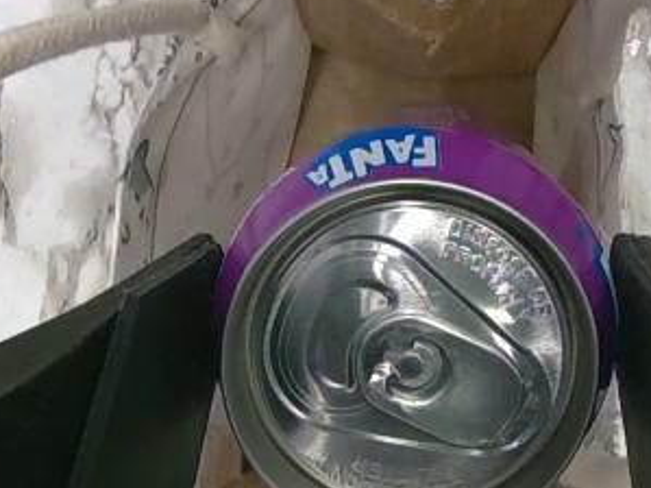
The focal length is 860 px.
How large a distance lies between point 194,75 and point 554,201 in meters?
0.169

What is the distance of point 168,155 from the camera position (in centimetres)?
28.1

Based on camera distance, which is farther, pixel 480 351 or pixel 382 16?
pixel 382 16

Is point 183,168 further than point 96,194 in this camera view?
No

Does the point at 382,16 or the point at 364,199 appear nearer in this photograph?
the point at 364,199

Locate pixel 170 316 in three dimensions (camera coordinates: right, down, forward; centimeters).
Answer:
(-2.0, 0.9, 12.0)

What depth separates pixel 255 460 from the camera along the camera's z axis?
12.9cm

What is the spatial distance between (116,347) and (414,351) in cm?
4.1

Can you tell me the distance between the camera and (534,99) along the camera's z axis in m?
0.388

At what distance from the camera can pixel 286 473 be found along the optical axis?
0.129 meters

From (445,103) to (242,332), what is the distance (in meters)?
0.286

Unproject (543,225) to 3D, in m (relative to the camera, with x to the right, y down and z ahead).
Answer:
(0.031, -0.003, 0.120)

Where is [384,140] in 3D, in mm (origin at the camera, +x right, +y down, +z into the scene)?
(9, -16, 129)

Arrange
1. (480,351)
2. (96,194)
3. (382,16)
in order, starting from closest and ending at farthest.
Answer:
(480,351), (382,16), (96,194)

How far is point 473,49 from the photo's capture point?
0.326m

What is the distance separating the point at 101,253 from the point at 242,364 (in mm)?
290

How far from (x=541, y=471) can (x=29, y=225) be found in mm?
328

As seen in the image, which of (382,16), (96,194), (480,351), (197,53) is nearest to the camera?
(480,351)

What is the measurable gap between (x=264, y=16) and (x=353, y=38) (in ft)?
0.221

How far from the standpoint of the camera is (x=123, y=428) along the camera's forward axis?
0.342 feet

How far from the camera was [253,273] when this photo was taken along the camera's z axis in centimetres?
12.4

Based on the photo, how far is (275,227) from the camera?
12.4 centimetres

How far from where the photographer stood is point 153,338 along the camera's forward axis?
11.3 cm
